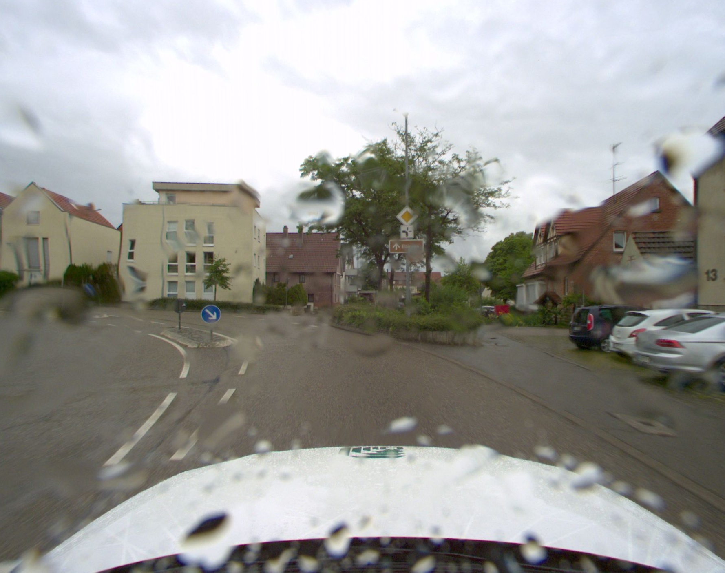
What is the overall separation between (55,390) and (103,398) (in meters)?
1.28

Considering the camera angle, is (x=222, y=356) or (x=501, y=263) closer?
(x=222, y=356)

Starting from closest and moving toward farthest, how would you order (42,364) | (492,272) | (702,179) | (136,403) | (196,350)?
1. (136,403)
2. (42,364)
3. (196,350)
4. (702,179)
5. (492,272)

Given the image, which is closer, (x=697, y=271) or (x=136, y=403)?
(x=136, y=403)

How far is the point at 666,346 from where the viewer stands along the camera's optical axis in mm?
7603

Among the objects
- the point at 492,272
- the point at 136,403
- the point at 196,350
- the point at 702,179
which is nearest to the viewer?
the point at 136,403

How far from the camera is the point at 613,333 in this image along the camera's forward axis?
11.3 m

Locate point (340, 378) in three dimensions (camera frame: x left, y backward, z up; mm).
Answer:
(399, -7278, -1683)

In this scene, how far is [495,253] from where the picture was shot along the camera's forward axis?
5795 centimetres

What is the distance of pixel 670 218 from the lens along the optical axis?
25.3 metres

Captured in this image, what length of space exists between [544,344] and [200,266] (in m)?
31.7

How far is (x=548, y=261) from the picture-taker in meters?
33.5

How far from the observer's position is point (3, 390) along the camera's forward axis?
6.87 meters

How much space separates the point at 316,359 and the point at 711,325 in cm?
811

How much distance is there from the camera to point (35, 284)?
36.6 meters

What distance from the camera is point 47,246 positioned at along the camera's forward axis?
120ft

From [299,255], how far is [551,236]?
102 feet

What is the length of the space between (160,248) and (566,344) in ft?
116

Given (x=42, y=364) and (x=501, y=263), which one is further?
(x=501, y=263)

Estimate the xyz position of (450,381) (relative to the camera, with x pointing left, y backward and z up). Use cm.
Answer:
(-155, -690, -166)

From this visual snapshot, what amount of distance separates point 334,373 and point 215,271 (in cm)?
2870

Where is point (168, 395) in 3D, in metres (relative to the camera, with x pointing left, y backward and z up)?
(3.12, -6.35, -1.73)

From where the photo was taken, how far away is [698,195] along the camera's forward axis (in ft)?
46.4
